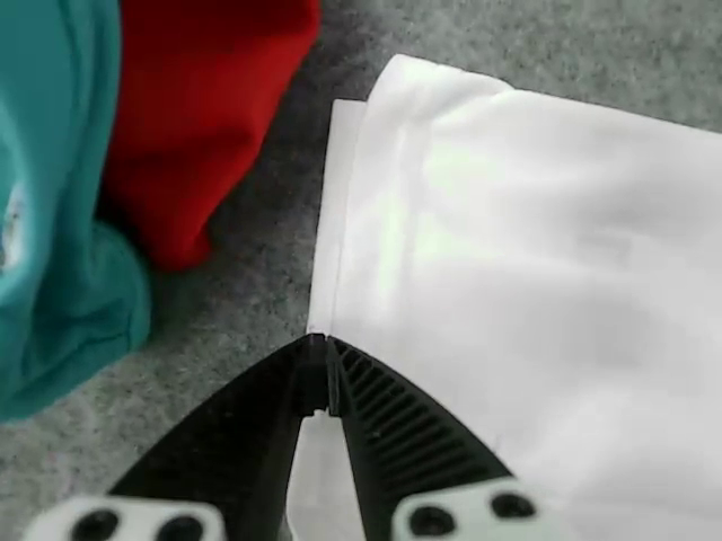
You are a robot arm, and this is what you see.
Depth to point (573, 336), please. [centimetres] Roughly 14.6 centimetres
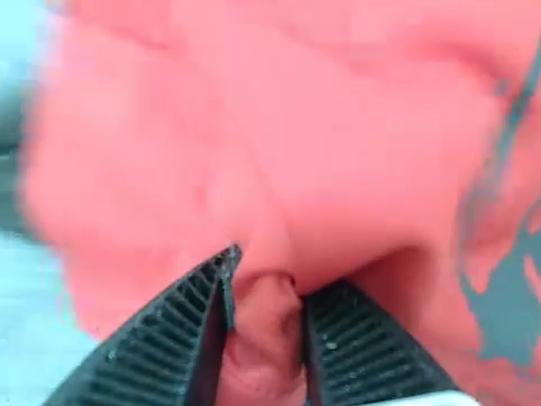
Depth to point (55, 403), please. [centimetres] Roughly 8.4 centimetres
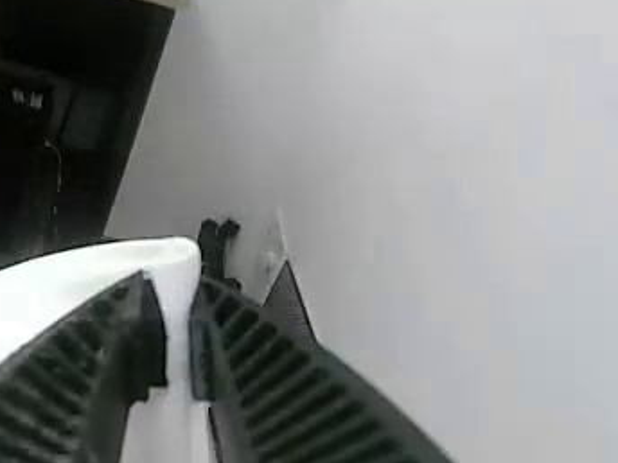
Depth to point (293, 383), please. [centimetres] Roughly 10.5 centimetres
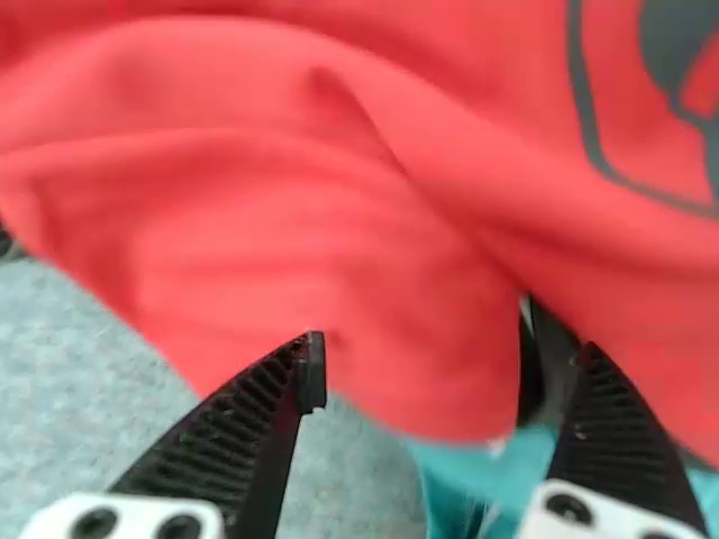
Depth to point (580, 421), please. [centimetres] Roughly 9.5 centimetres
